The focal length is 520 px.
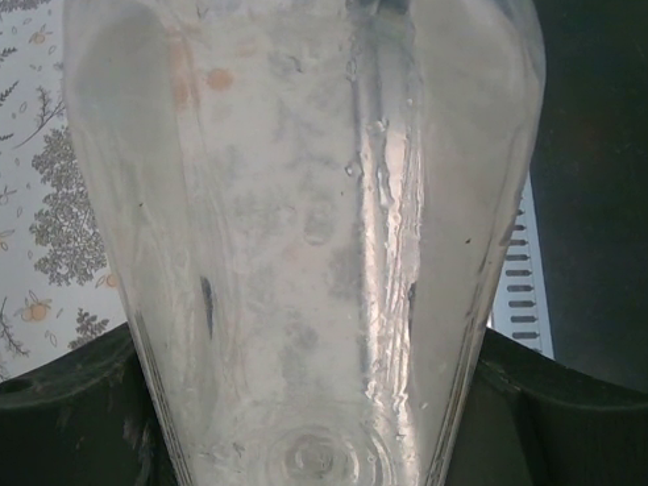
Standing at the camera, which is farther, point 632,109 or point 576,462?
point 632,109

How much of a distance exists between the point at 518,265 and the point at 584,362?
3.08 inches

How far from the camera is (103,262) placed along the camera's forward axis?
352 millimetres

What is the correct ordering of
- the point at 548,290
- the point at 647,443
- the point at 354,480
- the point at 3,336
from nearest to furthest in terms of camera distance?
the point at 647,443 < the point at 354,480 < the point at 3,336 < the point at 548,290

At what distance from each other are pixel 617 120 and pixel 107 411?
43.7cm

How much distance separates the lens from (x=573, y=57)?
0.41m

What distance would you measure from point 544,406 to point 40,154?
39.1 centimetres

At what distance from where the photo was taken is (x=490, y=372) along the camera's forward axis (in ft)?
0.28

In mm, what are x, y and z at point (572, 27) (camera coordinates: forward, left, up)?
(421, -203, 177)

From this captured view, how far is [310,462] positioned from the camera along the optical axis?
0.239 feet

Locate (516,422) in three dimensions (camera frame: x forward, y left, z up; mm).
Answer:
(66, -24, -22)

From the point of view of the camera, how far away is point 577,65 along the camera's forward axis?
16.25 inches

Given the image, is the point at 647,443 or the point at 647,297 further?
the point at 647,297

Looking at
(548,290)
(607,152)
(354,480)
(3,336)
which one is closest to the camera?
(354,480)

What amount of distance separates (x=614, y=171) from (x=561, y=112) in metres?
0.06

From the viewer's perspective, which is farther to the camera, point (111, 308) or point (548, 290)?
point (548, 290)

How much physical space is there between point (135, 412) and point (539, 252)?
1.140ft

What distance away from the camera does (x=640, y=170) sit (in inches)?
15.57

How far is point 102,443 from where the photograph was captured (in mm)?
68

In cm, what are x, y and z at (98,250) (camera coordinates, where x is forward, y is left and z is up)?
(35.4, 15.8, -0.5)

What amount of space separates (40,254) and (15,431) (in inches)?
13.61

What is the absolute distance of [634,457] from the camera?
4.8cm

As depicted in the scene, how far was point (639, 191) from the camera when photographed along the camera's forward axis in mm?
391
